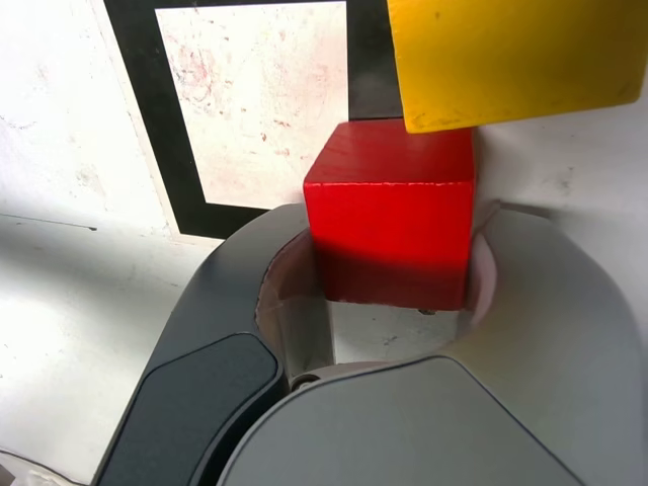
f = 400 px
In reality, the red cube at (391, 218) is 3.9 cm wide.
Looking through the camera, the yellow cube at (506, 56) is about 7.1 cm away.
